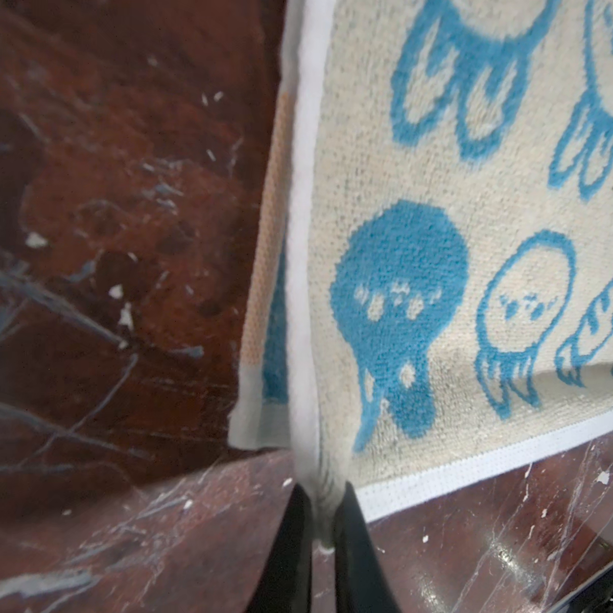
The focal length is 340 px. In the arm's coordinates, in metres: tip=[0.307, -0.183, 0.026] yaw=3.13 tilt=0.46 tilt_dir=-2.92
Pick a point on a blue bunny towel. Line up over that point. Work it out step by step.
Blue bunny towel: at (535, 151)
Going straight down, the gripper lands at: (321, 504)
Offset right in the picture ≈ 0.071 m
Offset up in the picture ≈ 0.085 m
Picture right, in the arm's axes = (cos(yaw), sin(yaw)) = (cos(3.13), sin(3.13)) = (-1.000, 0.012)
Picture up, in the arm's axes = (-sin(yaw), cos(yaw)) = (-0.012, -1.000)
Move = offset right × picture right + offset up × picture up = 0.071 × (-1.000, 0.012) + 0.085 × (-0.012, -1.000) = (-0.072, -0.084) m
Target = tip + move = (0.307, -0.183) + (-0.072, -0.084) = (0.235, -0.267) m
Distance to move = √((-0.072)² + (-0.084)²) = 0.111 m
Lined up before moving (within 0.02 m)? 0.111 ≥ 0.02, so no
